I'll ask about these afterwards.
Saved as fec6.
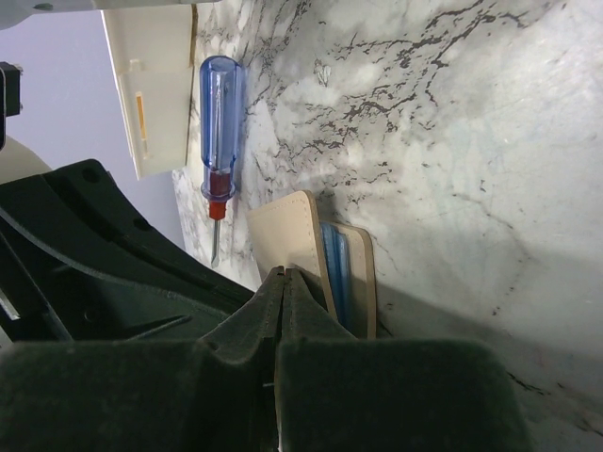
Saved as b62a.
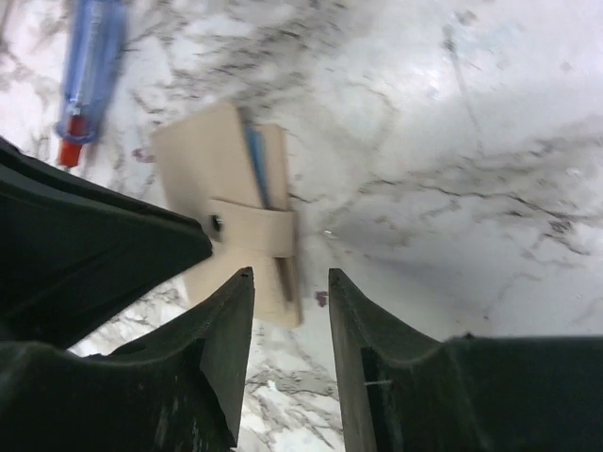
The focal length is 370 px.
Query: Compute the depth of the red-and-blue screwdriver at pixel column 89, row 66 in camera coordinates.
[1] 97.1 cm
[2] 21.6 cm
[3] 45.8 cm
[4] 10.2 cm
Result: [2] 21.6 cm
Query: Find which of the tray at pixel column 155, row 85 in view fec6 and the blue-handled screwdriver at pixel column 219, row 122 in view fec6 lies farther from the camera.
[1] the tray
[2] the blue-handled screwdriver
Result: [1] the tray
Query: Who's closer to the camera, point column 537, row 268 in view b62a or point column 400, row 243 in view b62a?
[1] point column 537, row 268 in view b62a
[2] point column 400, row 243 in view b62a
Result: [1] point column 537, row 268 in view b62a
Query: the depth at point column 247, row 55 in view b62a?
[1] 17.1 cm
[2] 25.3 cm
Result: [1] 17.1 cm
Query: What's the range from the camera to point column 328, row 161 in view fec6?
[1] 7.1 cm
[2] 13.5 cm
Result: [2] 13.5 cm
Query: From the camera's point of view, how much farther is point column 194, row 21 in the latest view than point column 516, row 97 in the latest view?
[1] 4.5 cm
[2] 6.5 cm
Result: [2] 6.5 cm
